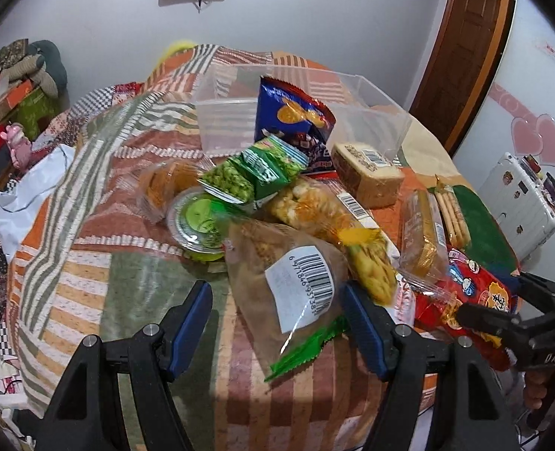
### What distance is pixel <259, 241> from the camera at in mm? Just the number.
116

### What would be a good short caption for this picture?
Packaged snacks piled on a striped cloth

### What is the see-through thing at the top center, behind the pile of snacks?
A clear plastic bin

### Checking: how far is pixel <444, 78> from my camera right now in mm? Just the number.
1329

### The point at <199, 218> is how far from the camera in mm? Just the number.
149

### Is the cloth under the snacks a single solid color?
No, it's striped

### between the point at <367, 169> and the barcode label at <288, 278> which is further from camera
point at <367, 169>

